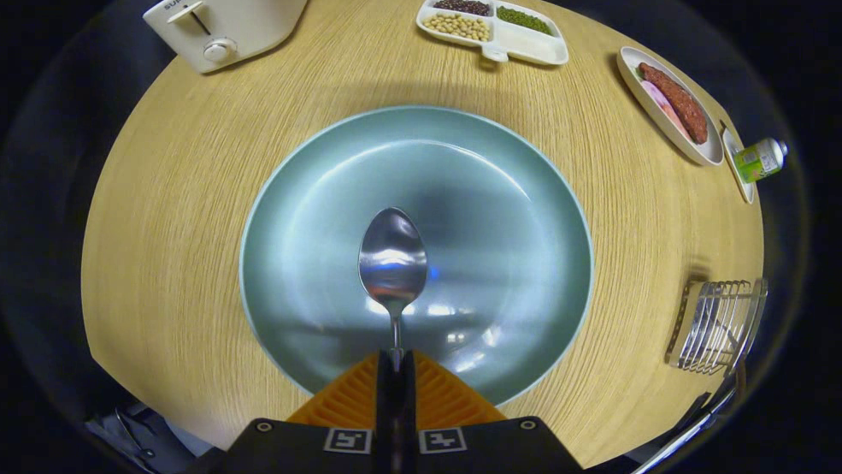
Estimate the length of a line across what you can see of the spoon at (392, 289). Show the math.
Physical size ≈ 3.5 cm
Edges: (371, 297), (427, 277)
Apparent size = sqrt((427 - 371)^2 + (297 - 277)^2) = 59 px
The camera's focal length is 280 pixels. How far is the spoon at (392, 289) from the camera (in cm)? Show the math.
Distance from the camera = focal length * physical size / apparent size = 280 * 3.5 / 59 = 16.6 cm
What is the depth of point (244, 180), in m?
0.203
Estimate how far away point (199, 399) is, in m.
0.182
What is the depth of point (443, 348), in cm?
16.6
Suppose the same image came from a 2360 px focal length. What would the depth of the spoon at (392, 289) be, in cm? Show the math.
Distance from the camera = focal length * physical size / apparent size = 2360 * 3.5 / 59 = 140.0 cm
